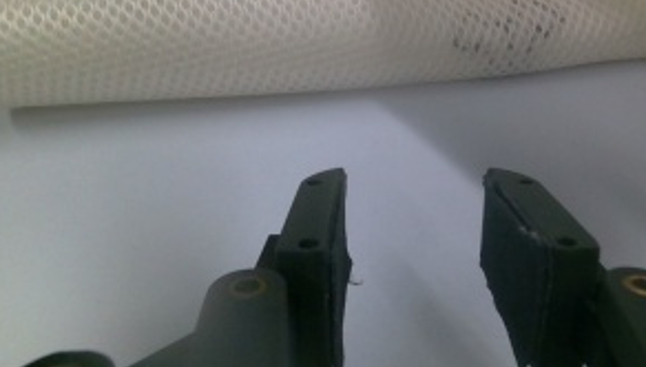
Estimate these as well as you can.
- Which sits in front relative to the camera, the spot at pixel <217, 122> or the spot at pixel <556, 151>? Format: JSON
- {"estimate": "spot at pixel <556, 151>"}
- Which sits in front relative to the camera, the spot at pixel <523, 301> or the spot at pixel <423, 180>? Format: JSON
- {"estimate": "spot at pixel <523, 301>"}
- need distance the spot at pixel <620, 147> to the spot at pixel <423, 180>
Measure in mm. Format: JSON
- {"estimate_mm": 72}
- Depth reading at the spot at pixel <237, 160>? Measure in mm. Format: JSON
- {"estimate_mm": 175}
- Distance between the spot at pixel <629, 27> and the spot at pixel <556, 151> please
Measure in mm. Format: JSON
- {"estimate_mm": 63}
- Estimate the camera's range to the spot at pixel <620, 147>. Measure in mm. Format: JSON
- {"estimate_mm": 160}
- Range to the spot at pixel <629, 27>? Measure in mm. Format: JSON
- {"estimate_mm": 174}
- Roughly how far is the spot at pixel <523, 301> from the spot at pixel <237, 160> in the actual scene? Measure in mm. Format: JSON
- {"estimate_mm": 121}
